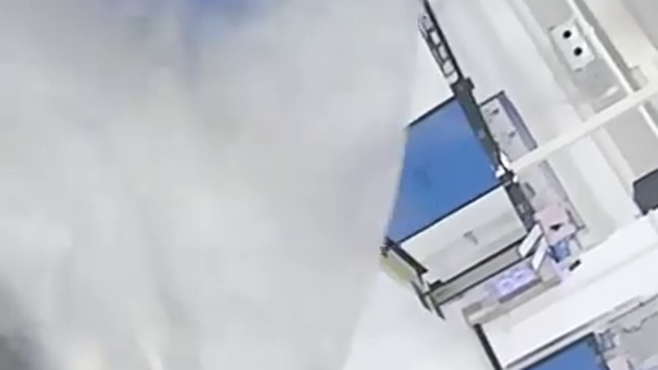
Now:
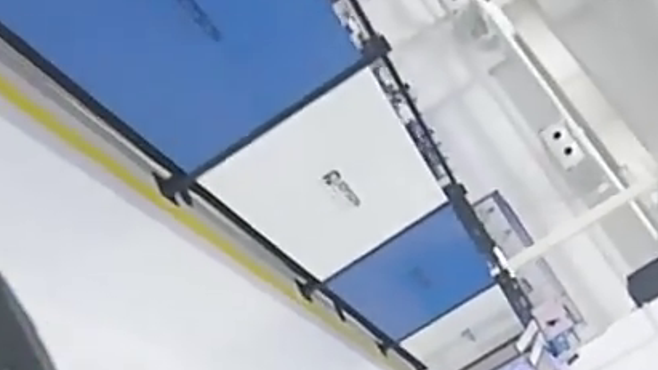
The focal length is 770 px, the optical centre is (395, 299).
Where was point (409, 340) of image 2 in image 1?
[409, 242]
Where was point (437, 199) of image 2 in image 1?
[444, 94]
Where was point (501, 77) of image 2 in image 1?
out of view
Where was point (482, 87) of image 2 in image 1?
out of view
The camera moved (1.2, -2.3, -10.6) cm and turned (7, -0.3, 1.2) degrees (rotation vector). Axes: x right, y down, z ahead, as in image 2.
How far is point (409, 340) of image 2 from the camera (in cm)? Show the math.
Match in image 1: (409, 242)
Lens distortion: small
Without the rotation = (409, 242) rotated by (-7, 0.3, -1.2) degrees = (413, 336)
Parallax in x = 413 - 409 = 4 px, too small to triangulate
Estimated depth ~ 565.4 cm
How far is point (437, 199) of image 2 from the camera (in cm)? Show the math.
Match in image 1: (444, 94)
Lens distortion: small
Without the rotation = (444, 94) rotated by (-7, 0.3, -1.2) degrees = (444, 191)
Parallax in y = 191 - 199 = -8 px, too small to triangulate
Estimated depth ~ 445.0 cm
